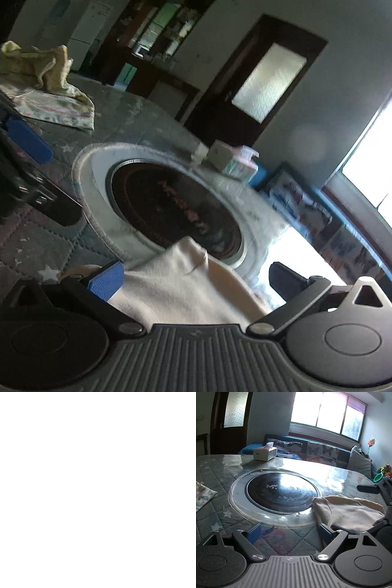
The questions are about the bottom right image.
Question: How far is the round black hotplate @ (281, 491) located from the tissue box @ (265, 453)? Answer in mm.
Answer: about 270 millimeters

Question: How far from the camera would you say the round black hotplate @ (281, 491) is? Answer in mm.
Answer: about 321 millimeters

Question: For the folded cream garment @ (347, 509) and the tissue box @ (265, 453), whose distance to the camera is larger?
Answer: the tissue box

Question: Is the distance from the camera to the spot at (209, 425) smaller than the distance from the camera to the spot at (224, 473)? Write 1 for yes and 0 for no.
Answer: 0

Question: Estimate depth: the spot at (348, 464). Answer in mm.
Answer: about 2019 millimeters

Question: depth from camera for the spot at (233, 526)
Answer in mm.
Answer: about 180 millimeters

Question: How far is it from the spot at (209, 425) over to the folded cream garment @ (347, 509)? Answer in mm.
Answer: about 2506 millimeters

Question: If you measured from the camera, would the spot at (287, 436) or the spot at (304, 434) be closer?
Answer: the spot at (287, 436)

